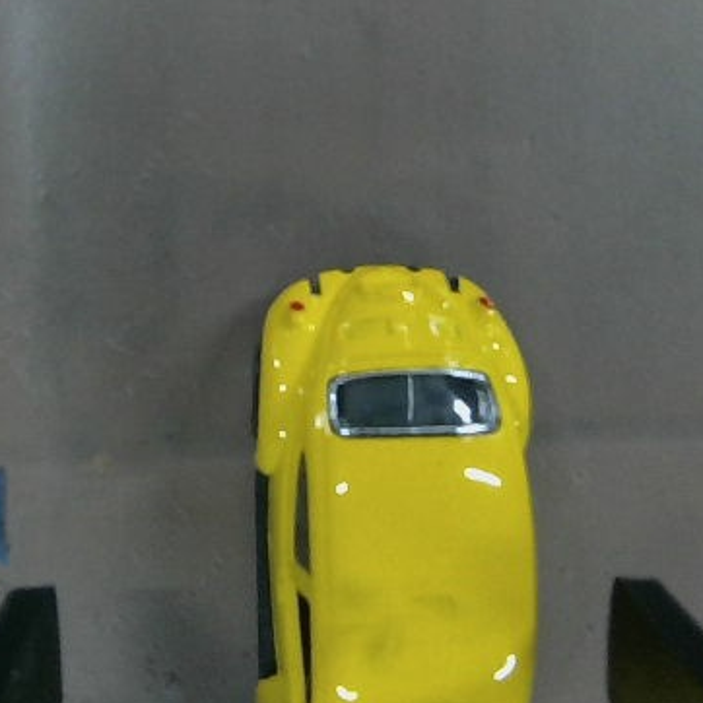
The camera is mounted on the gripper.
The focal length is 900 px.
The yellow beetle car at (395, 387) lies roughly 0.048 metres from the fingertips.
